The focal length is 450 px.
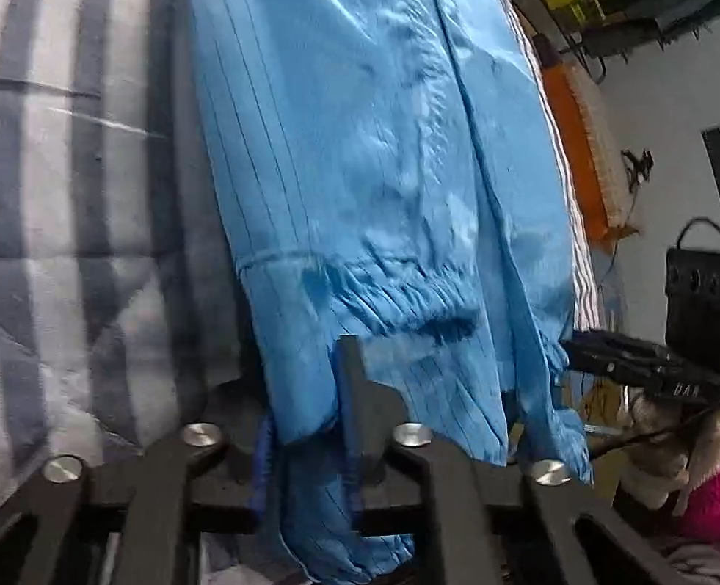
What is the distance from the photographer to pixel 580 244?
0.476m

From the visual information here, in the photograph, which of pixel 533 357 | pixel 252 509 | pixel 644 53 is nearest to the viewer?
pixel 252 509

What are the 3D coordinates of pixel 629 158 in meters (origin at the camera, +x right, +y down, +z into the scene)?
(1.303, -0.585, 1.811)

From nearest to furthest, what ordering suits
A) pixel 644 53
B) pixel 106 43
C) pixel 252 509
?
pixel 252 509 → pixel 106 43 → pixel 644 53

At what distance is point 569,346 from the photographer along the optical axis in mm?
281

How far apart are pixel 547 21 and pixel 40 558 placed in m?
2.905

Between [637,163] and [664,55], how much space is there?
1717 mm

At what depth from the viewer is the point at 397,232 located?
15.5 cm

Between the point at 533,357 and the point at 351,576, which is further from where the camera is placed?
the point at 533,357

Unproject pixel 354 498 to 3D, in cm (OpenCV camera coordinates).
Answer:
(0.0, 3.6, 7.3)

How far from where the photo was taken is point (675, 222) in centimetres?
283.6

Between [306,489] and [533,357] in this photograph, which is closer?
[306,489]

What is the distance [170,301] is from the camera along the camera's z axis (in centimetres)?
10.6

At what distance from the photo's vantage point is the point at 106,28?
93mm

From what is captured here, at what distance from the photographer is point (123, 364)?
9.4 centimetres

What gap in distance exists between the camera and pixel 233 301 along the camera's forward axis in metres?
0.120

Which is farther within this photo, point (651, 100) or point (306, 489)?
point (651, 100)

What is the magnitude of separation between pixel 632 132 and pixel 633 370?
3466 mm

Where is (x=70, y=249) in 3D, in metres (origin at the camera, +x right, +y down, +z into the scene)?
(-0.064, -0.008, 0.086)

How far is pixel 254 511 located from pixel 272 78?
10.1 cm

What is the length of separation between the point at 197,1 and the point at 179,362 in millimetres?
98

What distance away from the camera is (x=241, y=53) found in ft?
0.337

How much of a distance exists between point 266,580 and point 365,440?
7.4 cm
